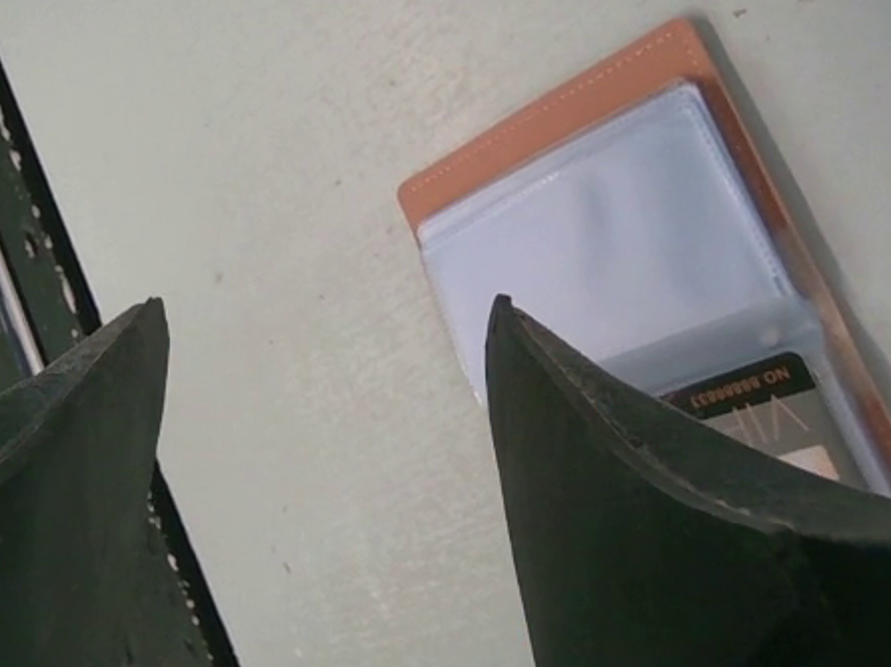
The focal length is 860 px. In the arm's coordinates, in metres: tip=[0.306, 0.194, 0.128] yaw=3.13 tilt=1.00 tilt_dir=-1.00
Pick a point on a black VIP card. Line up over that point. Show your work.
Black VIP card: at (758, 400)
Going straight down, the gripper lands at: (585, 253)
Error right in the image ≈ 0.045 m
Error up in the image ≈ -0.030 m
Image right, in the arm's axes = (cos(yaw), sin(yaw)) = (cos(3.13), sin(3.13)) = (-1.000, 0.012)
Image up, in the arm's axes = (-sin(yaw), cos(yaw)) = (-0.012, -1.000)
Move = error right · image right + error up · image up = 0.045 · (-1.000, 0.012) + (-0.030) · (-0.012, -1.000) = (-0.045, 0.031) m
New position = tip + move = (0.306, 0.194) + (-0.045, 0.031) = (0.261, 0.225) m
Distance to move = √((-0.045)² + 0.031²) = 0.055 m
Lined up already (within 0.02 m)? 0.055 ≥ 0.02, so no
